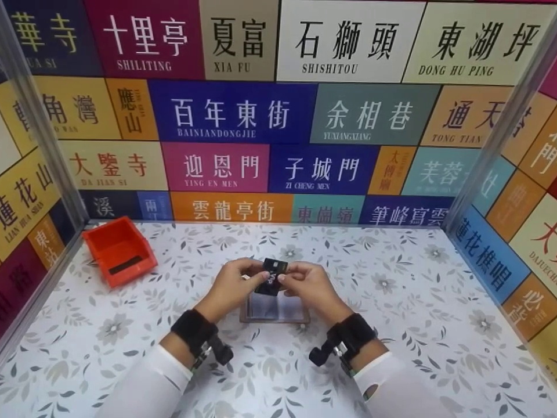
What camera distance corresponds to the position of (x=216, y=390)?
1.888 ft

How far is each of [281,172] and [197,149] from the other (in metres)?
0.257

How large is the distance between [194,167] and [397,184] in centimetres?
61.9

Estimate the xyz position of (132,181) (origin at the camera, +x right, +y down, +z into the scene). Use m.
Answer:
(-0.449, -0.085, 0.909)

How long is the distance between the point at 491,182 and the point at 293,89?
2.039ft

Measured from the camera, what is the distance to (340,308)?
595 millimetres

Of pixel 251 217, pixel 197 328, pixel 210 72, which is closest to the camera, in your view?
pixel 197 328

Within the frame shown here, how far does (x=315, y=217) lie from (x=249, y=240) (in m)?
0.248

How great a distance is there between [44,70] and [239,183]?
0.563 metres

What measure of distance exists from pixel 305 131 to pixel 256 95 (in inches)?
6.48

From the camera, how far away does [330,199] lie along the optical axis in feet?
3.270

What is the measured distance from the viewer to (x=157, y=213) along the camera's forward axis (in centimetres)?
98.7

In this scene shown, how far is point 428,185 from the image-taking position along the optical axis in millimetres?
984

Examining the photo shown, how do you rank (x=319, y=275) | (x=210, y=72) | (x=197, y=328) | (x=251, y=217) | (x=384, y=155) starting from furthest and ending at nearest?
1. (x=251, y=217)
2. (x=384, y=155)
3. (x=210, y=72)
4. (x=319, y=275)
5. (x=197, y=328)

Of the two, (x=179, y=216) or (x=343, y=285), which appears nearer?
(x=343, y=285)

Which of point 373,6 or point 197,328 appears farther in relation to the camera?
point 373,6

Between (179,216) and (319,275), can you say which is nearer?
(319,275)

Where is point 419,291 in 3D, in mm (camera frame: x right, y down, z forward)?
(361, 213, 816)

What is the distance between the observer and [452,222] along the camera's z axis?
41.27 inches

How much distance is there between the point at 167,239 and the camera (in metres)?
0.894

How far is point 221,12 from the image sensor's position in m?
0.642

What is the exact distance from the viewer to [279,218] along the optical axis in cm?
101.6

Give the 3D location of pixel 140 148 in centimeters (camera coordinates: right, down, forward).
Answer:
(-39.7, -17.3, 85.2)
